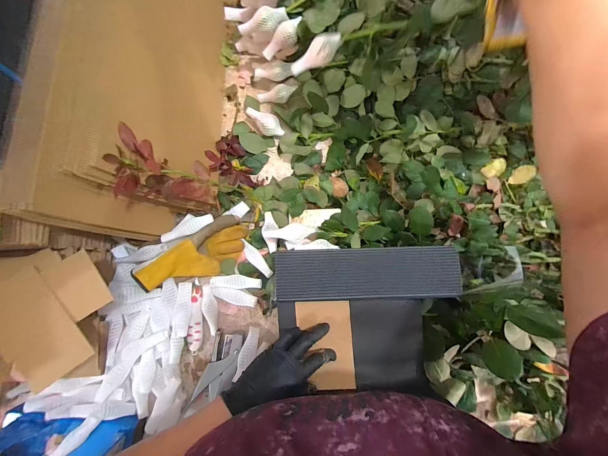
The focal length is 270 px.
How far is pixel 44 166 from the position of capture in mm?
298

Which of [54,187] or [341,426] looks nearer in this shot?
[341,426]

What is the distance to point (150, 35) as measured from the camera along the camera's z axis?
40.6 cm

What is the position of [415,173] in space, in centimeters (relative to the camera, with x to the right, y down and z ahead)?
(20.7, -10.2, 49.6)

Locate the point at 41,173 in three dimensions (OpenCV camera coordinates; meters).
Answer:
(-0.289, -0.061, 0.294)

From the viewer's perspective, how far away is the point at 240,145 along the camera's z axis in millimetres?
520

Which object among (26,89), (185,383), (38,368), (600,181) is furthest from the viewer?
(185,383)

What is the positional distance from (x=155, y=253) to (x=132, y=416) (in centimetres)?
27.4

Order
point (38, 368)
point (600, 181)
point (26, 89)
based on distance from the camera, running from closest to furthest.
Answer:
point (600, 181) < point (26, 89) < point (38, 368)

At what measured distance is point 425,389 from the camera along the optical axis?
0.382m

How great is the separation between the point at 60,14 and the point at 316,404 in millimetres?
531

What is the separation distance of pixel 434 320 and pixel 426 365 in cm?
6.4

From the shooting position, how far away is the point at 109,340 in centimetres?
43.1

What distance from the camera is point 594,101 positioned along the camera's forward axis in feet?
0.603

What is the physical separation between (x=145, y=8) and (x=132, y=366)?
1.813ft

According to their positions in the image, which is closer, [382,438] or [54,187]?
[382,438]

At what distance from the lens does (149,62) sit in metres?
0.411

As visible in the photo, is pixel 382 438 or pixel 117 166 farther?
pixel 117 166

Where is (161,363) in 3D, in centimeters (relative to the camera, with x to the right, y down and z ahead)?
(-24.1, 22.9, 45.2)

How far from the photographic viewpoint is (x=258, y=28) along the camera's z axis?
1.476ft

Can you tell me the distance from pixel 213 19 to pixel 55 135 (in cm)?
38.6

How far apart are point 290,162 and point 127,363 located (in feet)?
1.465

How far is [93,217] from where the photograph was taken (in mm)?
376
